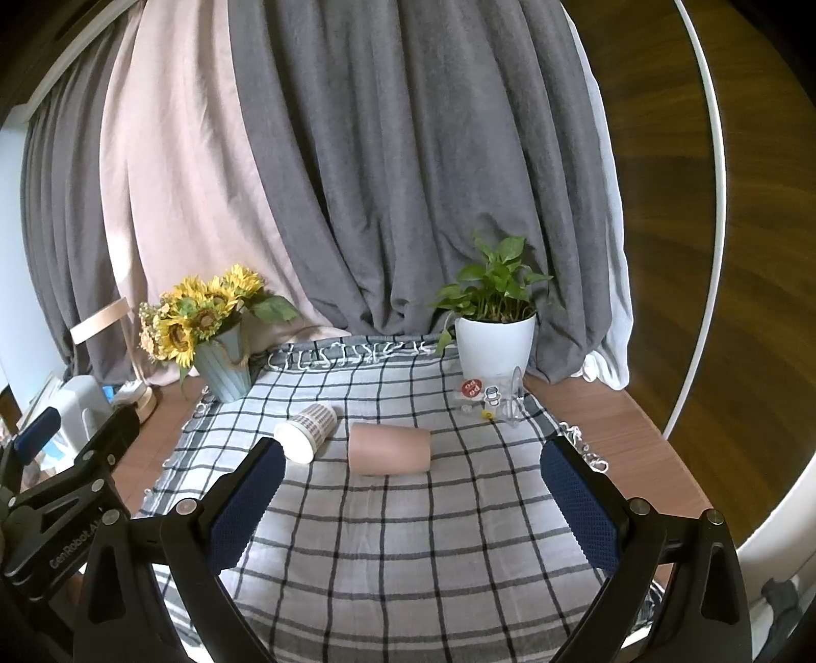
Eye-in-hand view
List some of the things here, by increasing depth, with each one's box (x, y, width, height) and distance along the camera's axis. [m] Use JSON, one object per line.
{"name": "checkered tablecloth", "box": [140, 344, 462, 319], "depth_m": 0.287}
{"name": "pink cylinder", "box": [348, 422, 83, 53], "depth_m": 0.382}
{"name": "white paper cup", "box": [273, 402, 65, 62], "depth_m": 0.416}
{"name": "grey curtain", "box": [229, 0, 382, 381], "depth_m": 0.446}
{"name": "sunflower bouquet", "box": [139, 265, 161, 112], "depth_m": 0.451}
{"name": "potted green plant", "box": [436, 236, 116, 143], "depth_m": 0.493}
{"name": "blue-grey vase", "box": [193, 323, 58, 80], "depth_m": 0.535}

